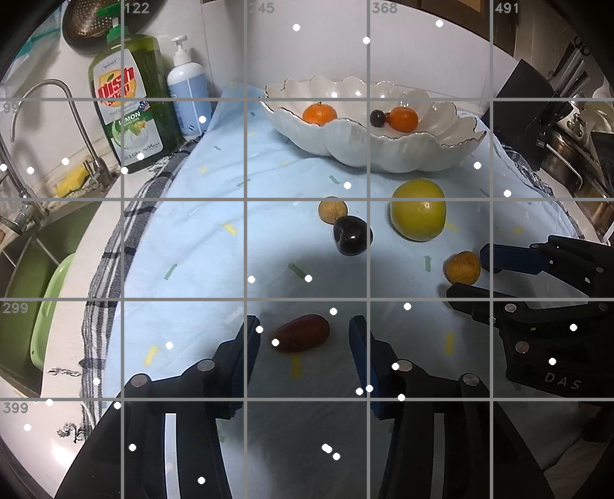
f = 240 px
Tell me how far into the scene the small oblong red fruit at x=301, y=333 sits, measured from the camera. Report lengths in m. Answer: 0.124 m from the camera.
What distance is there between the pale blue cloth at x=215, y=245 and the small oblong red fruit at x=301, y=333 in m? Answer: 0.098 m
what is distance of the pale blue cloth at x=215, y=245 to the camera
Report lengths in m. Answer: Roughly 0.174 m.
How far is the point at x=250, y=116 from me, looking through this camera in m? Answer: Its depth is about 0.334 m.
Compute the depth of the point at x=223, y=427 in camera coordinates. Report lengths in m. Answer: 0.098 m.
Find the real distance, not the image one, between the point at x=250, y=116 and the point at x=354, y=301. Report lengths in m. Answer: That's roughly 0.350 m.
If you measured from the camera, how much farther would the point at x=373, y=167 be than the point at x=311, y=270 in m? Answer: I'd say 0.055 m.
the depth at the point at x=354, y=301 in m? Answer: Approximately 0.145 m.
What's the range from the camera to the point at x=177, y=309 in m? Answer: Maybe 0.140 m.
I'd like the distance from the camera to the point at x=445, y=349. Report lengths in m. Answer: I'd say 0.121 m.
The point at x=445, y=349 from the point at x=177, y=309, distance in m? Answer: Straight line: 0.176 m.
